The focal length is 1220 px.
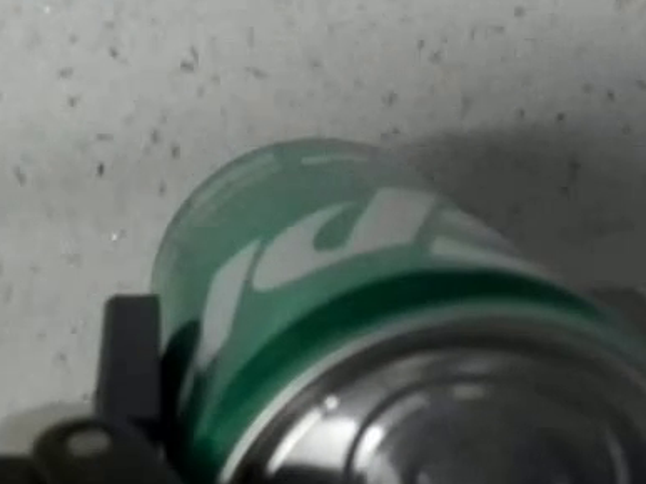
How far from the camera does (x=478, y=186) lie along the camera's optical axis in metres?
0.285

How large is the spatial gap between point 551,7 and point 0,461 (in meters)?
0.186

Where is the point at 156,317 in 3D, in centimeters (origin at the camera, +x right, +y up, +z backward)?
(-2.1, -1.0, -15.3)

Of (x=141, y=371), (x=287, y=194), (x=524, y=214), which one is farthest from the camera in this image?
(x=524, y=214)

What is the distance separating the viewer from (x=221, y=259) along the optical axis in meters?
0.165

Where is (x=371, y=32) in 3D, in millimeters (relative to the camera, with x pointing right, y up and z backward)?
(10, 45, -269)

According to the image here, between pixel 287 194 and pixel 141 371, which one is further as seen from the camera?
pixel 287 194

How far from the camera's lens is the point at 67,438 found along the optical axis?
0.403 feet

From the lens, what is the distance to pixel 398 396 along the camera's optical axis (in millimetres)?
129

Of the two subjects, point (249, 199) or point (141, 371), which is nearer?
point (141, 371)

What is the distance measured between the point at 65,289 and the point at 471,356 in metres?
0.161

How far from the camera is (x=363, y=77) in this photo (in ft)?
0.892

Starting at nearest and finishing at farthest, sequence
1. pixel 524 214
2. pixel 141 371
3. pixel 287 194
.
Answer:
pixel 141 371
pixel 287 194
pixel 524 214

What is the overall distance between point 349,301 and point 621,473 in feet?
0.111

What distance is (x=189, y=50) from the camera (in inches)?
10.34

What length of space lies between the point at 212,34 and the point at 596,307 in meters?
0.145

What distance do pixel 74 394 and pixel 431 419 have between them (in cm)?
16.8

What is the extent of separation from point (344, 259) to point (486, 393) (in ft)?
0.077

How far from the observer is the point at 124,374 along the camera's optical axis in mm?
139

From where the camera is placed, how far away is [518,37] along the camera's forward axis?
27.6 cm

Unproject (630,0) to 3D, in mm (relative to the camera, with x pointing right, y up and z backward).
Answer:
(65, 52, -277)

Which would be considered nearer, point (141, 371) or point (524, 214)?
point (141, 371)

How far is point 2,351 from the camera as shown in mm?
276
